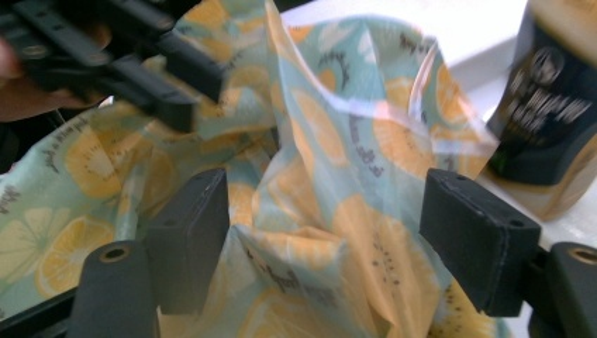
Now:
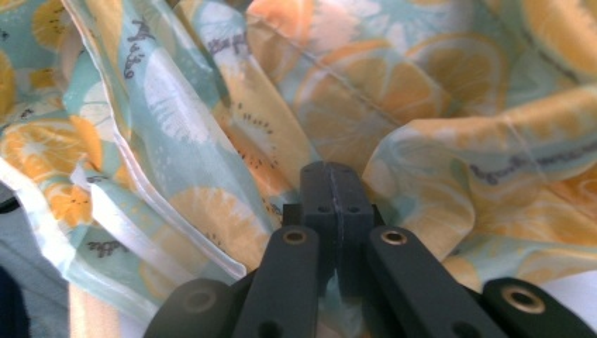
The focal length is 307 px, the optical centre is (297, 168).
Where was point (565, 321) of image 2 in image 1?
on the gripper
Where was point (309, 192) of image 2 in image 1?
on the gripper
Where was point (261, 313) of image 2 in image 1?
on the gripper
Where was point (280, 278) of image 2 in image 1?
on the gripper
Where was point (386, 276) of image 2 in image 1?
on the gripper
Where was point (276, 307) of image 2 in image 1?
on the gripper
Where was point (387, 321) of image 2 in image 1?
on the gripper
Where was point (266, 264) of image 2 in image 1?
on the gripper
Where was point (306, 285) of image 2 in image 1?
on the gripper
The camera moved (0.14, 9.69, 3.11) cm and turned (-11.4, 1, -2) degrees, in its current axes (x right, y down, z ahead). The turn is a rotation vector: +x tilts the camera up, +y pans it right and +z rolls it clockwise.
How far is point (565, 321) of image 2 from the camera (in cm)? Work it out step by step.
Match in image 1: it moves with the camera, so can't triangulate
Estimated depth ≈ 5.1 cm
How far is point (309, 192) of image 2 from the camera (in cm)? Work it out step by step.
Match in image 1: it moves with the camera, so can't triangulate
Estimated depth ≈ 8.3 cm
